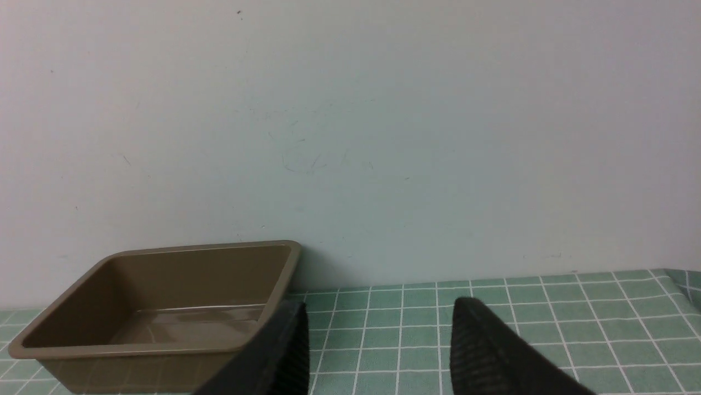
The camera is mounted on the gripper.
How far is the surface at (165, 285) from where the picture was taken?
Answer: About 0.748 m
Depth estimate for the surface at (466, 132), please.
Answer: About 0.634 m
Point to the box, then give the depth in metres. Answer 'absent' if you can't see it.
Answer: (163, 347), 0.539 m
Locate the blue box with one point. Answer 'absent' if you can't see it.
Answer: absent
